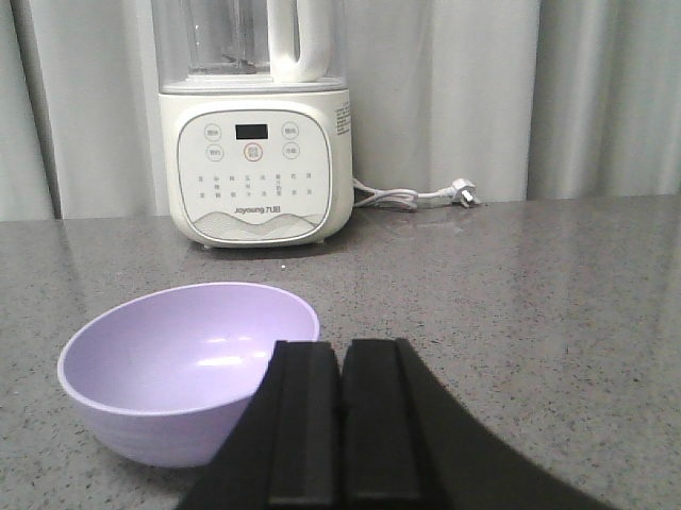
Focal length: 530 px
depth of the point at [59, 51]: 639 millimetres
the point at [44, 81] depth (from camera): 644 millimetres
excess range of the point at [308, 213] relative to the point at [302, 406]: 440 millimetres
the point at [577, 325] depth estimate: 402 millimetres
